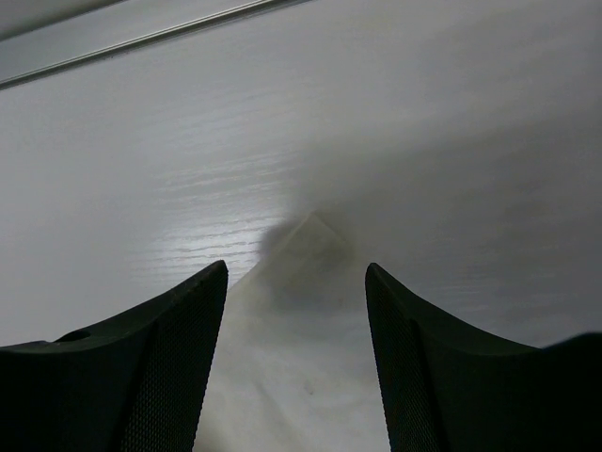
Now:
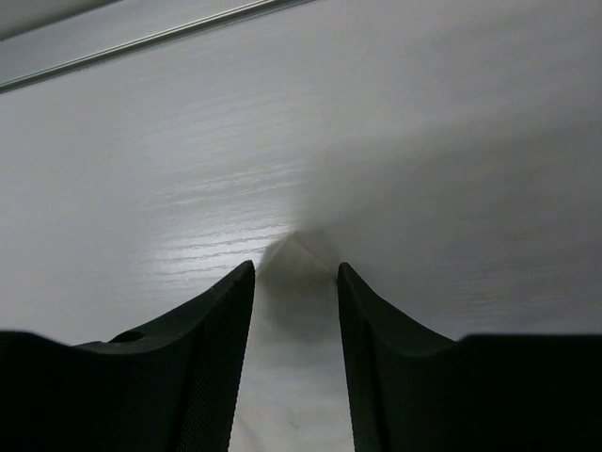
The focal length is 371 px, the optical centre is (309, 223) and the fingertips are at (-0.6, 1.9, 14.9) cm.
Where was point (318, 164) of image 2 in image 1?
[322, 151]
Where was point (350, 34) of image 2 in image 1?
[357, 31]
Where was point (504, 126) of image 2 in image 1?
[509, 116]
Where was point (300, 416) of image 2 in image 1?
[315, 383]
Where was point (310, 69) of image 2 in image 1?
[316, 63]
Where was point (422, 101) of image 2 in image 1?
[430, 92]
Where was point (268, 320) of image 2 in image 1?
[280, 293]
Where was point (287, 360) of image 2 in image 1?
[301, 329]
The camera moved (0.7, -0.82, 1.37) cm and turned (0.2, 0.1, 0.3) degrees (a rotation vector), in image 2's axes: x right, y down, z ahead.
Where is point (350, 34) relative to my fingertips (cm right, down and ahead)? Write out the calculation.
In image 1: (357, 31)
Lens distortion: small
Without the rotation = (357, 31) rotated by (-0.2, -0.1, -0.3) degrees = (355, 32)
Disparity in x = 355 - 350 = 5 px, too small to triangulate
Estimated depth ≈ 13.9 cm
Right of the camera = (x - centre x) × depth / focal length = (350 - 309) × 13.9 / 371 = 1.5 cm
Down from the camera = (y - centre y) × depth / focal length = (34 - 223) × 13.9 / 371 = -7.1 cm
Offset = (right, down, depth) - fingertips = (1.5, -7.1, 13.9) - (-0.6, 1.9, 14.9) = (2.1, -9.0, -1.0) cm
Between the fingers? no
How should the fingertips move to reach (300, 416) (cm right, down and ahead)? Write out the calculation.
In image 1: (315, 383)
Lens distortion: small
Without the rotation = (315, 383) rotated by (-0.2, -0.1, -0.3) degrees = (315, 385)
Disparity in y = 385 - 416 = -31 px
Pixels from centre = 385 - 223 = 162 px
Depth = (focal length × move down - pixels from centre × move ahead) / disparity = (371 × (-0.82) - 162 × 1.37) / (-31) = (-304.22 - 221.94) / (-31) = -526.16 / (-31) = 17.0 cm
Right of the camera ≈ -0.4 cm
Down from the camera ≈ 9.0 cm
Offset = (right, down, depth) - fingertips = (-0.4, 9.0, 17.0) - (-0.6, 1.9, 14.9) = (0.2, 7.1, 2.1) cm
Between the fingers? no
